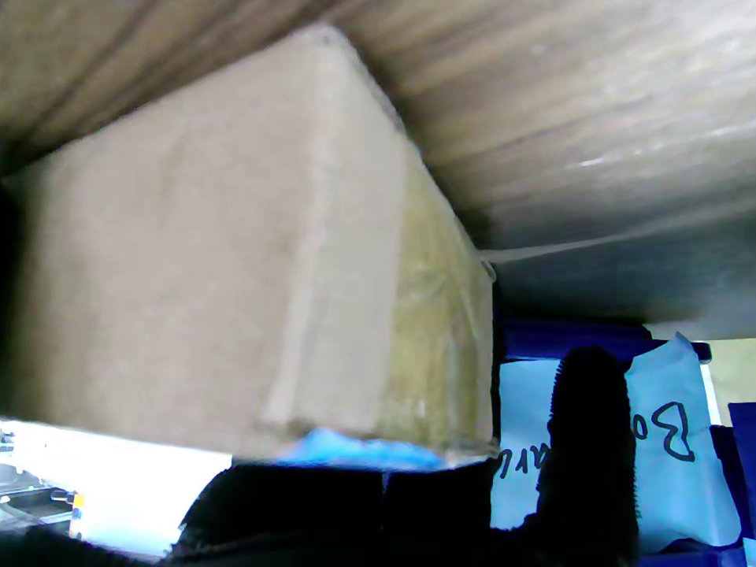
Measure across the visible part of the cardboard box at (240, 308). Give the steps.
Physical size ≈ 4.3 cm
Edge pixels: (236, 455), (247, 57)
Apparent size = √((247 - 236)² + (455 - 57)²) = 398 px
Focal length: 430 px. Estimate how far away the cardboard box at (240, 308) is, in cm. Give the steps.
Distance from the camera = focal length · physical size / apparent size = 430 · 4.3 / 398 = 4.6 cm
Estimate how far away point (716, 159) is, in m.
0.069
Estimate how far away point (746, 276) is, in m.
0.133
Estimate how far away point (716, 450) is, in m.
0.212
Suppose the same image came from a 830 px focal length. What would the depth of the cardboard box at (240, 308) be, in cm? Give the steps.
Distance from the camera = focal length · physical size / apparent size = 830 · 4.3 / 398 = 9.0 cm
